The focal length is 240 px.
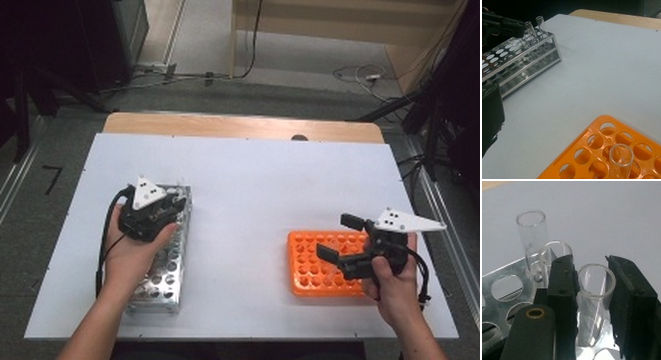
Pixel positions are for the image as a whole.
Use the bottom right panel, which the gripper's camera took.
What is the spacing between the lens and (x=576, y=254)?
25.8cm

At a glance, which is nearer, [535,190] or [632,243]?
[632,243]

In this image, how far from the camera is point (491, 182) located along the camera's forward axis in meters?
0.38

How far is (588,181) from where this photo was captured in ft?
1.16

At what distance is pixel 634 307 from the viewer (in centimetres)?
7.6

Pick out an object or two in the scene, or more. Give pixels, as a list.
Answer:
- clear glass tube [595, 299]

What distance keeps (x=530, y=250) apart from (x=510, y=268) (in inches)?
1.36

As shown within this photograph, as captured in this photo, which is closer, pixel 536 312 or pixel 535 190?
pixel 536 312

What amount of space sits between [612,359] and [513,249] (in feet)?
0.62

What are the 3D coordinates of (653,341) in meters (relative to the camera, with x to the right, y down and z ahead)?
(0.026, 0.023, 0.078)

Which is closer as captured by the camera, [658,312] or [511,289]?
[658,312]

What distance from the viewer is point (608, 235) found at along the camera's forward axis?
0.916 ft

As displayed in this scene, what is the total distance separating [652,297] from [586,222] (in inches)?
8.91

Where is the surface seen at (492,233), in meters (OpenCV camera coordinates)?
(-0.092, -0.043, 0.279)

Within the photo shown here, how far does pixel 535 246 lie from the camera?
11.9cm

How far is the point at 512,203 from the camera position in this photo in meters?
0.32

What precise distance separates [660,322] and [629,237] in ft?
0.72

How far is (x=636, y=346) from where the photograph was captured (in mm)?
81
